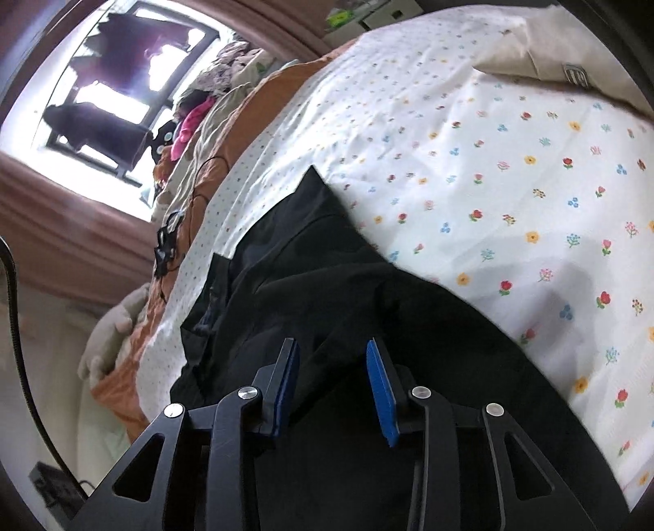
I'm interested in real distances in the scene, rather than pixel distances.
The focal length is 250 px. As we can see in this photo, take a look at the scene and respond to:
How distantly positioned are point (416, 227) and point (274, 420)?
0.417 feet

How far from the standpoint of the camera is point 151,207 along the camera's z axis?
4.988 feet

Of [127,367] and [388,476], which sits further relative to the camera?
[127,367]

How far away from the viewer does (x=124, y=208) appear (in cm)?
144.8

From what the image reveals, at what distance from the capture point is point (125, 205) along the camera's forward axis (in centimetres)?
147.9

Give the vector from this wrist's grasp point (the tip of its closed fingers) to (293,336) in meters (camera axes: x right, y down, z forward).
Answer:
(-0.024, -0.002, 0.021)

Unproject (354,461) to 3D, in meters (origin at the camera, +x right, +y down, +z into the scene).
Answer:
(0.013, 0.098, 0.109)

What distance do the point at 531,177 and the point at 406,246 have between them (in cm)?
8.6

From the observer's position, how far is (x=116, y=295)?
3.855 feet

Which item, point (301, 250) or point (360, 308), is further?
point (301, 250)

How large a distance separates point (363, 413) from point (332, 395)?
20 millimetres

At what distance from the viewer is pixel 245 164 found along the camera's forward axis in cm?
45.0

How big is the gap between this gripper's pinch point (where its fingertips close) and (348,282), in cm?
3.6

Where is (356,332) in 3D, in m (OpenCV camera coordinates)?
(0.012, 0.026, 0.120)

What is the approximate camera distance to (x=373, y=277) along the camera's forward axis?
12.5 cm

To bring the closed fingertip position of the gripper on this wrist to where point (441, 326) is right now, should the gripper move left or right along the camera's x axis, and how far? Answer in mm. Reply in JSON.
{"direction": "right", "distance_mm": 50}

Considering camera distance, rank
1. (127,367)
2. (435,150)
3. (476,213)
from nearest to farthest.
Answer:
(476,213) → (435,150) → (127,367)

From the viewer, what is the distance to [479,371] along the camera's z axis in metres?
0.09

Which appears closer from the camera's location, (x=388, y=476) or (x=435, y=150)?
(x=388, y=476)

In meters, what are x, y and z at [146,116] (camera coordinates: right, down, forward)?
(-1.511, -1.335, 1.285)

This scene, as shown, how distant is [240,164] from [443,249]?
47.0 centimetres

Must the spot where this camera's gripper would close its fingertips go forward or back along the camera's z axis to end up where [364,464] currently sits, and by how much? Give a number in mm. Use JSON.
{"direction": "back", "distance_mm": 25}

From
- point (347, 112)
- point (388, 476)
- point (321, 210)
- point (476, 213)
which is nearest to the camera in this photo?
point (388, 476)

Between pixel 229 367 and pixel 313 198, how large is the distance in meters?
0.19

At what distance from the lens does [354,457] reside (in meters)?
0.11

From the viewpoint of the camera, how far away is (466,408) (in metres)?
0.07

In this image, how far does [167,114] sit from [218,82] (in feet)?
3.20
